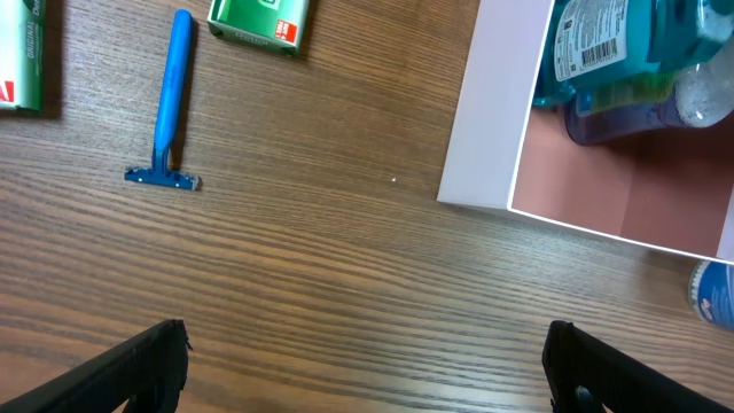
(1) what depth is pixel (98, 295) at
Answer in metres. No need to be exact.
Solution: I'd estimate 0.24 m.
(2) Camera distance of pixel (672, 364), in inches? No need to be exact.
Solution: Estimated at 15 in.
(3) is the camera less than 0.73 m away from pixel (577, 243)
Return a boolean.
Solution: true
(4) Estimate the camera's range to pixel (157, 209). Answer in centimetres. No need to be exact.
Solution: Pixel (157, 209) sits about 25 cm away.
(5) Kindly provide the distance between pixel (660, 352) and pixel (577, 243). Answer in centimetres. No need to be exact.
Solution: The distance is about 15 cm.
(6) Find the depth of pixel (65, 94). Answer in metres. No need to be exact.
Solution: The camera is 0.23 m from pixel (65, 94).
